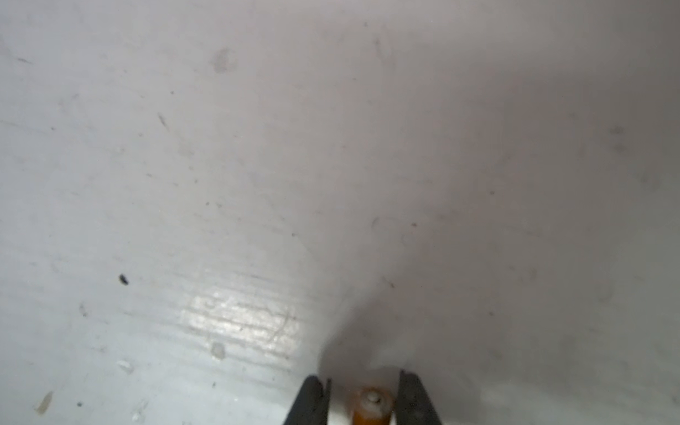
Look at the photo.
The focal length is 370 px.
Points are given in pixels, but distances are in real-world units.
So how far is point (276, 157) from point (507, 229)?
5.6cm
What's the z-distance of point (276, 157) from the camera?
8.8cm
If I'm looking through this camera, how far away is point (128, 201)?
9.6cm
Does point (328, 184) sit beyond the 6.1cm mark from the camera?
yes
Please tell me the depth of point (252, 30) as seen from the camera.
8.1cm
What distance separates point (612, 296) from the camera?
8.6cm
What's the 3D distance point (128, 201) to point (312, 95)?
5.2cm
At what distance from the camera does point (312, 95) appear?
8.3cm
